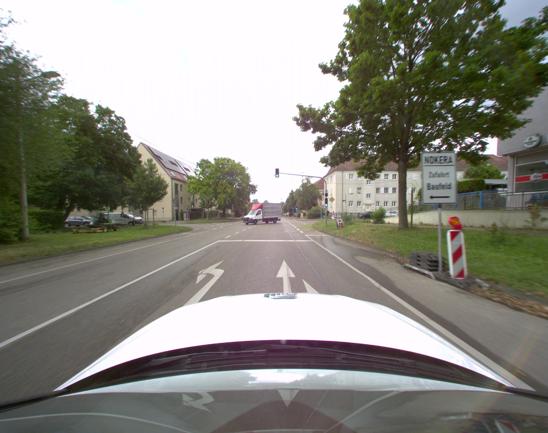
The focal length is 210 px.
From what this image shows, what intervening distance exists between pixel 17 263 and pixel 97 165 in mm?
16418

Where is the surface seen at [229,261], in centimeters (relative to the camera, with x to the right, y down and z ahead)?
(-158, 151, 673)

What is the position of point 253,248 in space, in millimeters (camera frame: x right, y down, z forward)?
(-1150, 1508, 9582)

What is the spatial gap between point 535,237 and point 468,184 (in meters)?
11.6

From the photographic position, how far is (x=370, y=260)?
267 inches

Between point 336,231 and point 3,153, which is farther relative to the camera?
point 336,231

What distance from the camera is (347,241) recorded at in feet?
39.5

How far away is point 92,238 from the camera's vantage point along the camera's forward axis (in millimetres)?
11987

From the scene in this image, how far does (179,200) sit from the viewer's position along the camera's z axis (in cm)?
4494

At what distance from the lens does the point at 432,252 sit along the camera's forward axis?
6.32 metres

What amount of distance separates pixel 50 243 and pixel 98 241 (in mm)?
1738

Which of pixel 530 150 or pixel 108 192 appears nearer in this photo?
pixel 530 150

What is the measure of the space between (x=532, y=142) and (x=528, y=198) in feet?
10.3

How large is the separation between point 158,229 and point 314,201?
4144 cm

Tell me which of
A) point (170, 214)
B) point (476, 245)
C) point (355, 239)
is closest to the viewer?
point (476, 245)

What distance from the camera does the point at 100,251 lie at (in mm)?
9324

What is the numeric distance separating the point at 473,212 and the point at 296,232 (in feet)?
37.3

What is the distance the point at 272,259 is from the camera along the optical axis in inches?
283

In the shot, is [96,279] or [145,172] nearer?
[96,279]

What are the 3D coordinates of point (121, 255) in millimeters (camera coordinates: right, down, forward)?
(-6332, 1606, 8324)

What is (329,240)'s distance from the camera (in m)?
12.4

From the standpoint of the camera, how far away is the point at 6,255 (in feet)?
24.2

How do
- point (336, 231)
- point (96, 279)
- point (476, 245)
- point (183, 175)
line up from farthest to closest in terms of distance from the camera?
point (183, 175) > point (336, 231) > point (476, 245) > point (96, 279)
